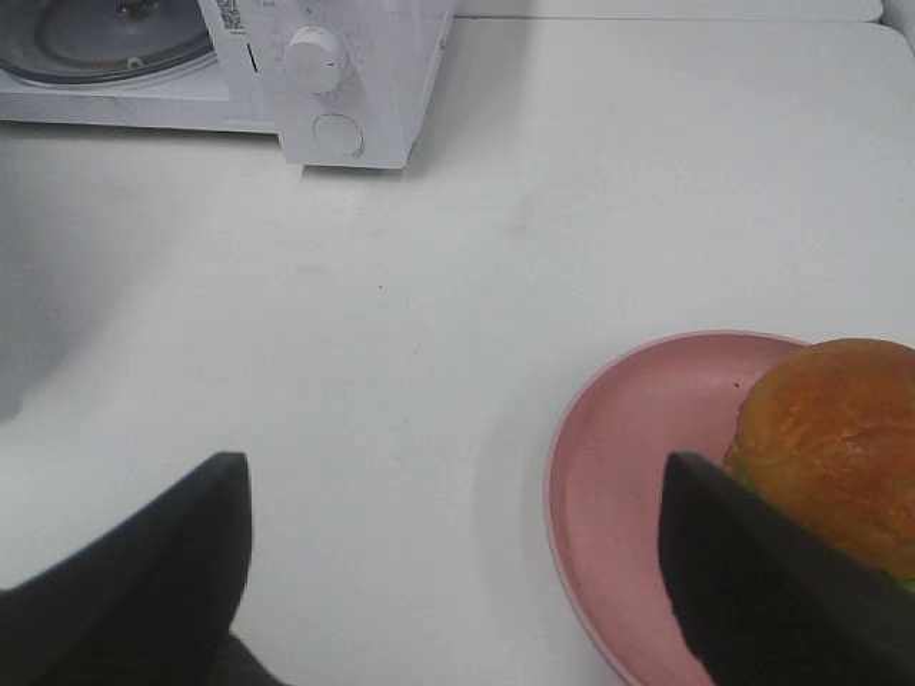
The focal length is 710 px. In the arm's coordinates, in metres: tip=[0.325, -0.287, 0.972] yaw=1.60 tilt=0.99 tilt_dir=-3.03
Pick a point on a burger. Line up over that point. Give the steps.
Burger: pixel (837, 450)
Spot straight below the gripper: below the picture
Gap right in the picture ≈ 0.131 m
Gap up in the picture ≈ 0.072 m
Picture right, in the arm's axes = (cos(yaw), sin(yaw)) = (cos(1.60), sin(1.60)) = (-0.029, 1.000)
Picture up, in the arm's axes = (-sin(yaw), cos(yaw)) = (-1.000, -0.029)
Move = gap right · picture right + gap up · picture up = 0.131 · (-0.029, 1.000) + 0.072 · (-1.000, -0.029) = (-0.076, 0.129) m
Target = tip + move = (0.325, -0.287) + (-0.076, 0.129) = (0.249, -0.158) m
Distance to move = √((-0.076)² + 0.129²) = 0.150 m
Lined up before moving (within 0.02 m)? 0.150 ≥ 0.02, so no
